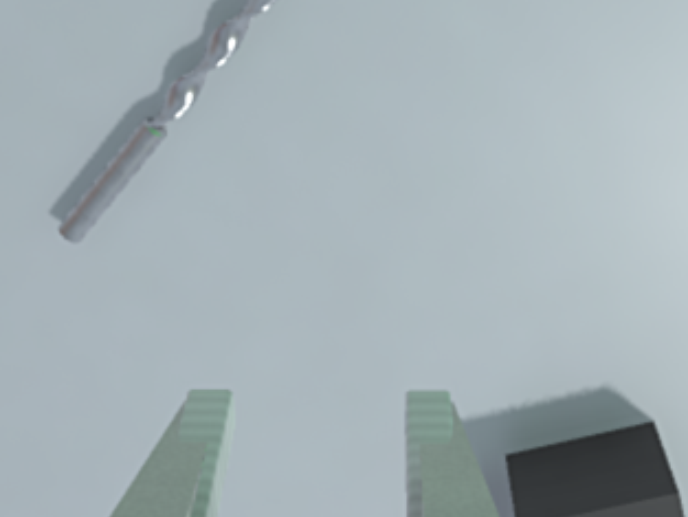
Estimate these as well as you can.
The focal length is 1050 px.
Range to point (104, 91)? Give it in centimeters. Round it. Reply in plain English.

24 centimetres.

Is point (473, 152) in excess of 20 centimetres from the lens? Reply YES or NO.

YES.

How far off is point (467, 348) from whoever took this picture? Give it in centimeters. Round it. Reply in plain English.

That's 28 centimetres.

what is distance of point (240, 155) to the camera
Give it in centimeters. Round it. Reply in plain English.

Roughly 25 centimetres from the viewpoint.

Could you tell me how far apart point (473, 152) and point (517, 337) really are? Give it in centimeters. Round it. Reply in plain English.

Around 6 centimetres.

